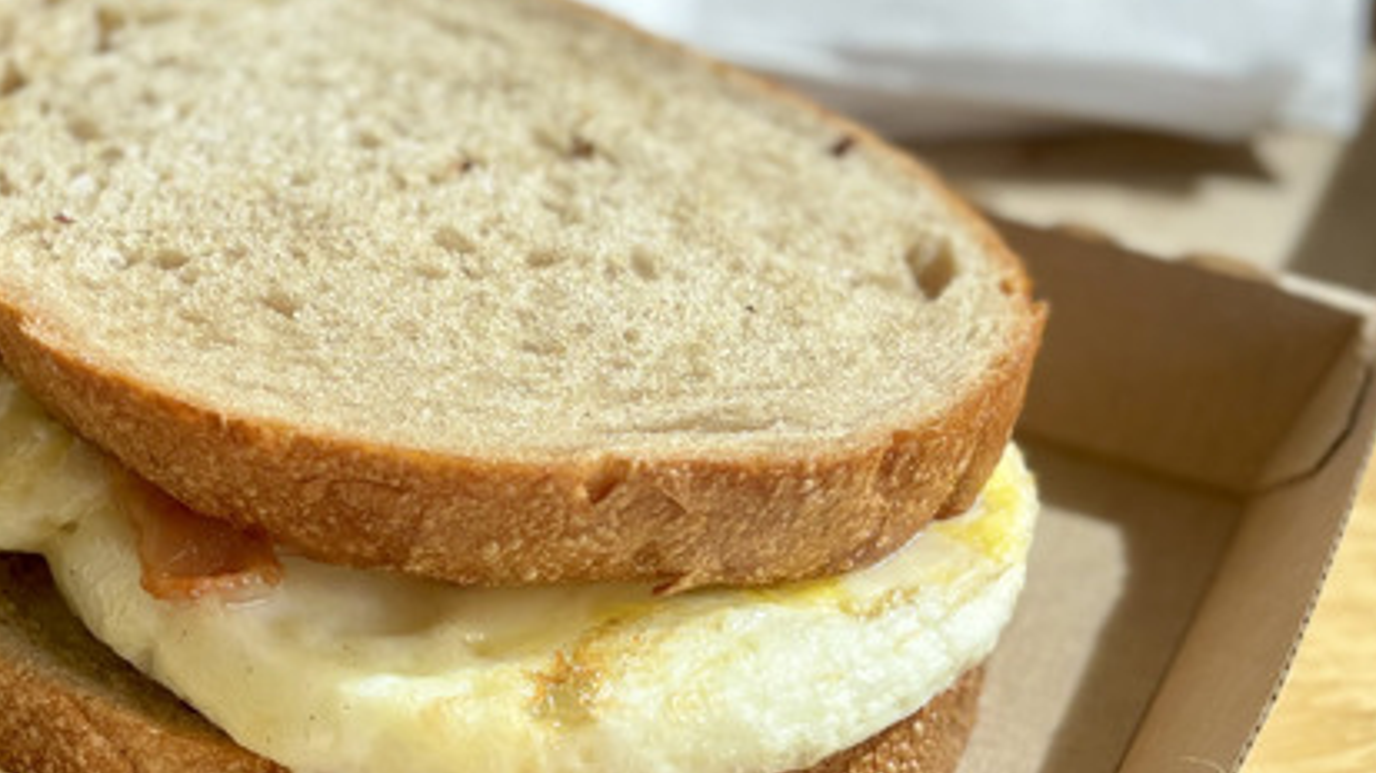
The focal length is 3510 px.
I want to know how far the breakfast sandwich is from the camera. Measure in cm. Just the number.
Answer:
33.6
